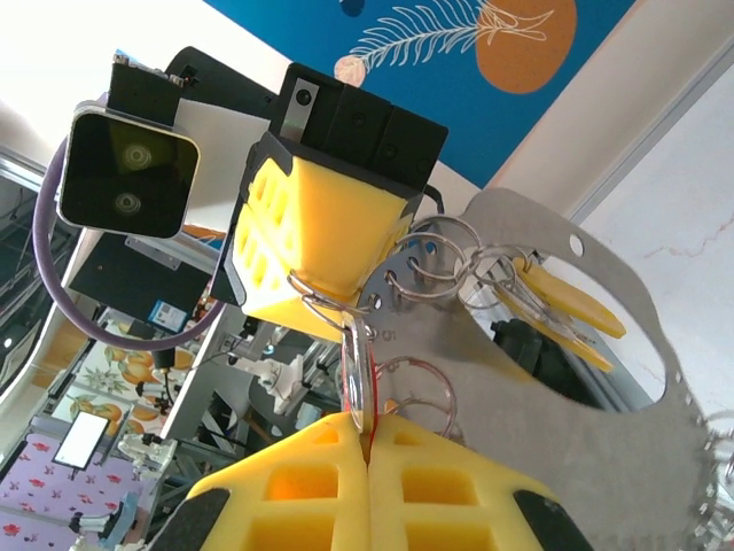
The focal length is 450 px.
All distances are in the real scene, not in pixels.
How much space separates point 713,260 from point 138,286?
955 millimetres

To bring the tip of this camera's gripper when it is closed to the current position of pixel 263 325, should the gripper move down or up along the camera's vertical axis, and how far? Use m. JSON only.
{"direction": "down", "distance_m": 0.078}

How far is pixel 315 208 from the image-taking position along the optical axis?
0.117 m

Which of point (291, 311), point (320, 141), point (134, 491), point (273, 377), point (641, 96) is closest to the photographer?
point (291, 311)

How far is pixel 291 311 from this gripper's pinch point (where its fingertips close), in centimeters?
4.2

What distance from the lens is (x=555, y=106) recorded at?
2.433ft

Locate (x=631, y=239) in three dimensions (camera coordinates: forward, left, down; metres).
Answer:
(0.643, -0.383, -0.052)

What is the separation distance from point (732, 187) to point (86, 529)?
11.954 ft

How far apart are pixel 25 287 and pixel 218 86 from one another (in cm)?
509.5

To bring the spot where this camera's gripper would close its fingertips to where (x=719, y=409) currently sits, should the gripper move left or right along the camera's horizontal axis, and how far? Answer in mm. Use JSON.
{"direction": "right", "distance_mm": 359}

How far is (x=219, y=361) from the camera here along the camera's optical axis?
101.7 centimetres

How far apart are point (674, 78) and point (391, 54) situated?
47.6 cm

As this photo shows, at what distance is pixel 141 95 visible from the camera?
0.158 metres

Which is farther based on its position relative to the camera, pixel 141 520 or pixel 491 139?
pixel 141 520

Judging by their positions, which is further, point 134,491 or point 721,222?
point 134,491

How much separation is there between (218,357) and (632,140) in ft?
3.054

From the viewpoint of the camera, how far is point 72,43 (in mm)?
654

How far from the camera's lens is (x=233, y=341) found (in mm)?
1022

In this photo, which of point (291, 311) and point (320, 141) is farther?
point (320, 141)

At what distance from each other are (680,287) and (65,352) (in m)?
4.978

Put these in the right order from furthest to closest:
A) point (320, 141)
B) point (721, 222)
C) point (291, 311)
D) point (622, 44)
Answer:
point (622, 44)
point (721, 222)
point (320, 141)
point (291, 311)

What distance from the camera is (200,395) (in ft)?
3.184

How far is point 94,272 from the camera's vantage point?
870 mm

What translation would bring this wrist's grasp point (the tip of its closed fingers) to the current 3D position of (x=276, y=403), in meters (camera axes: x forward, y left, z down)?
(1.426, 0.298, 0.398)

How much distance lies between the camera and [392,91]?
2.332 ft

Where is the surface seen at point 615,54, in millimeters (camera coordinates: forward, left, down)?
(710, -399, -351)

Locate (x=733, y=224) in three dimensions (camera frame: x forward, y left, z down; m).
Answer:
(0.526, -0.435, -0.060)
